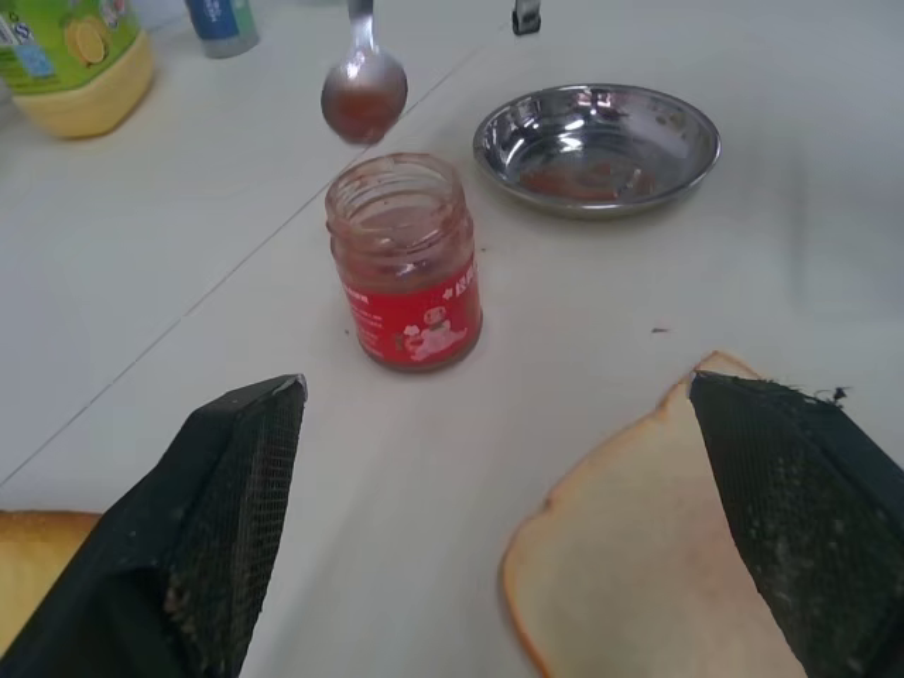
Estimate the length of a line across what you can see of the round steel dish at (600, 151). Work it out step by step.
True size: about 13.8 cm
Edge pixels: (473, 151), (719, 151)
Size in pixels = 719 - 473 = 246 px
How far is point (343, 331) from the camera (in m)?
0.273
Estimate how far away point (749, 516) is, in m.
0.079
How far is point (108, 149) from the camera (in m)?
0.433
